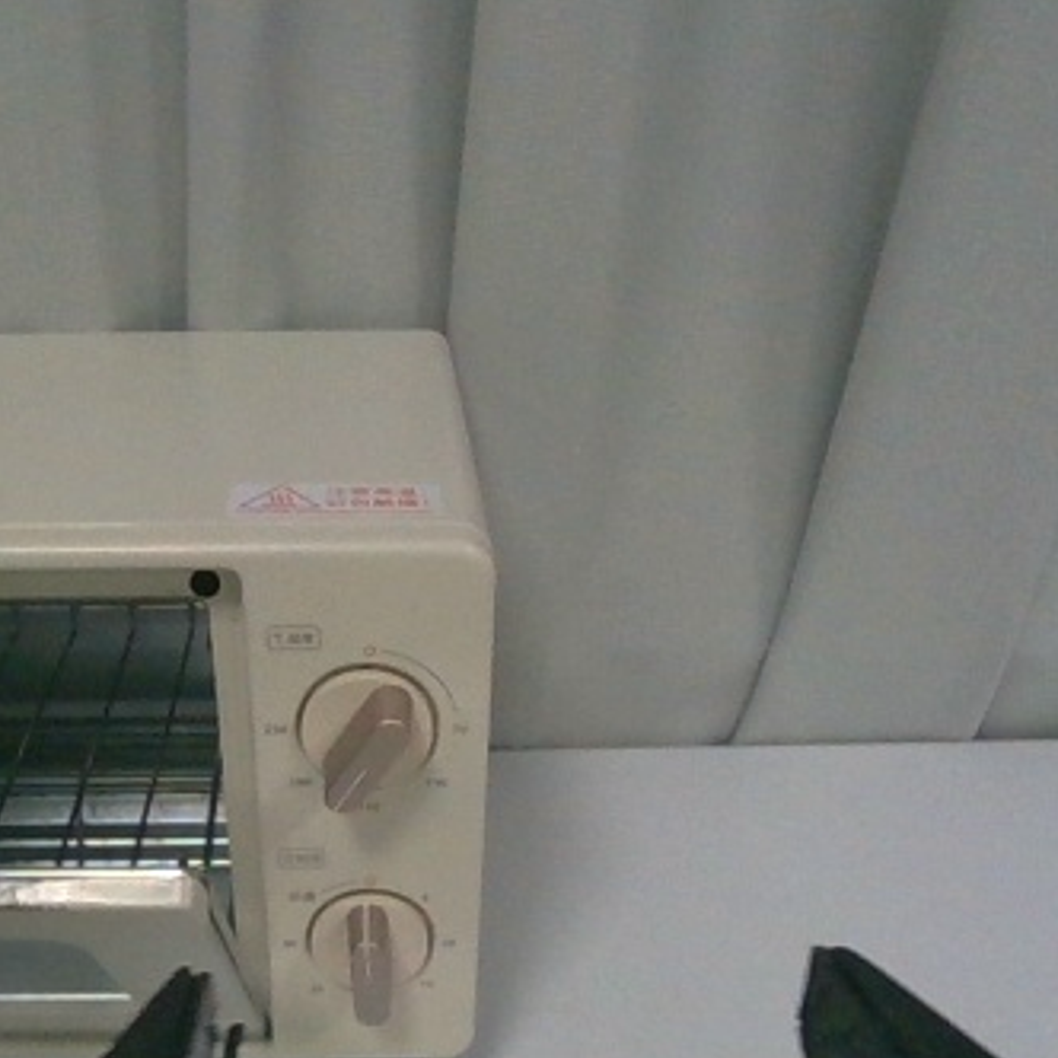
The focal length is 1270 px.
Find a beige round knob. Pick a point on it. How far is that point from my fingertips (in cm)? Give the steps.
Where the fingertips would meet: pixel (451, 985), depth ≈ 10.0 cm
Beige round knob: pixel (368, 718), depth ≈ 32.4 cm
Ahead = object depth - fingertip depth = 32.4 - 10.0 = 22.4 cm
Right of the fingertips ≈ -0.4 cm
Down from the fingertips ≈ -1.8 cm
Straight-line distance = √(ahead² + right² + down²) = √(22.4² + (-0.4)² + (-1.8)²) = 22.5 cm
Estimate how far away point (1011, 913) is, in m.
0.50
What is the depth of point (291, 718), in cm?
33.0
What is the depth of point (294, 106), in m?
0.44
